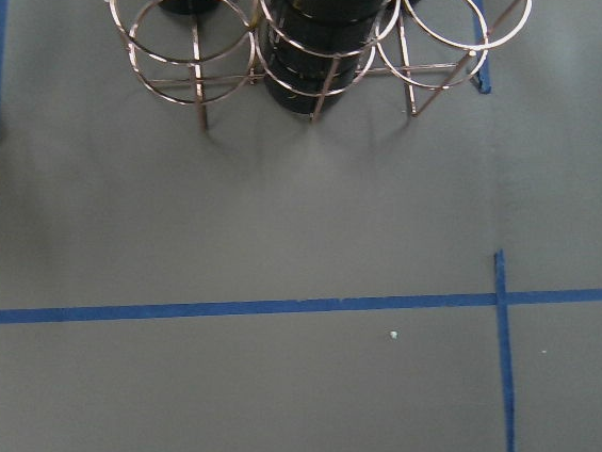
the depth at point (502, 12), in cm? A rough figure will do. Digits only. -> 45
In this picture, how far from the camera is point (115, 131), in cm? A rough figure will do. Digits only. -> 38
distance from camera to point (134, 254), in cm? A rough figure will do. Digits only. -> 37
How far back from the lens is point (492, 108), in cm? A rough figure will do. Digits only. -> 43
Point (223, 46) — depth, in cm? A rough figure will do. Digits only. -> 41
